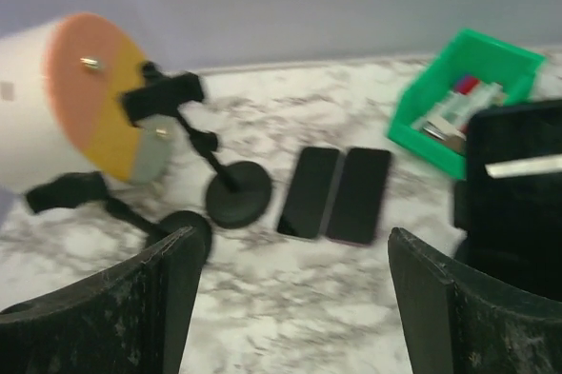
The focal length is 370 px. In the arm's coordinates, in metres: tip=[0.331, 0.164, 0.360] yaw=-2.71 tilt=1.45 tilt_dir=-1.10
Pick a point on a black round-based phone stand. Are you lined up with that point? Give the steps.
Black round-based phone stand: at (231, 209)
Where the gripper would land if it went straight down: (382, 361)
Gap right in the image ≈ -0.191 m
Gap up in the image ≈ 0.207 m
Image right, in the arm's axes = (cos(yaw), sin(yaw)) = (cos(-2.71), sin(-2.71)) = (-0.908, -0.418)
Image up, in the arm's axes = (-sin(yaw), cos(yaw)) = (0.418, -0.908)
Move = gap right · image right + gap up · image up = -0.191 · (-0.908, -0.418) + 0.207 · (0.418, -0.908) = (0.260, -0.108) m
New position = tip + move = (0.331, 0.164) + (0.260, -0.108) = (0.591, 0.056) m
Length of the move = √(0.260² + (-0.108)²) = 0.282 m
Lined up (within 0.02 m)? 0.282 ≥ 0.02, so no
